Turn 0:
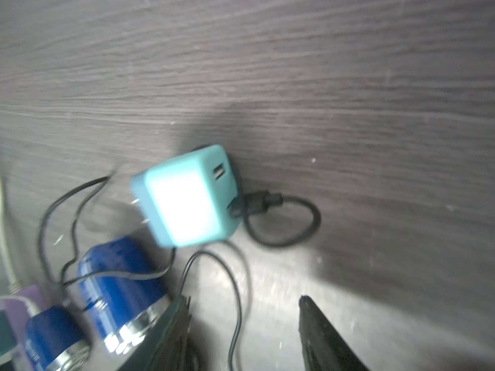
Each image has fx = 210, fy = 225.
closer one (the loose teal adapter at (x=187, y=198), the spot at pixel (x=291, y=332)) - the loose teal adapter at (x=187, y=198)
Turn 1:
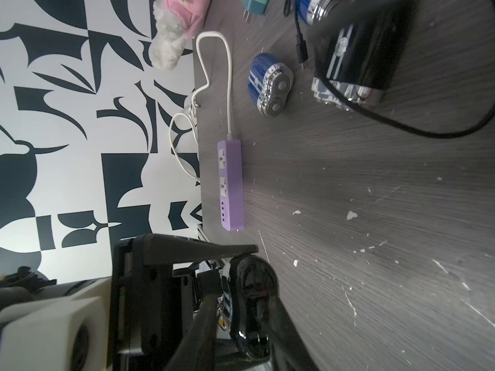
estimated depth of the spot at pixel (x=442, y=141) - 123 mm
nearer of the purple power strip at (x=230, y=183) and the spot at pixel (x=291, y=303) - the spot at pixel (x=291, y=303)
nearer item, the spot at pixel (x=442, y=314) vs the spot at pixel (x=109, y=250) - the spot at pixel (x=442, y=314)
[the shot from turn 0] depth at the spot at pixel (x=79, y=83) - 169 mm
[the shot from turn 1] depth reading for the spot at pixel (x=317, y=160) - 217 mm
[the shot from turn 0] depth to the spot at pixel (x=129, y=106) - 148 mm
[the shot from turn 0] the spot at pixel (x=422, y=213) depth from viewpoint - 85 mm
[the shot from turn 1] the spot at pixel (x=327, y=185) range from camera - 207 mm
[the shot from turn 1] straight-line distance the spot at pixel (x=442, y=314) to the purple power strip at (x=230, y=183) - 312 mm
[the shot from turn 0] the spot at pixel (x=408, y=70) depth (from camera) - 80 mm
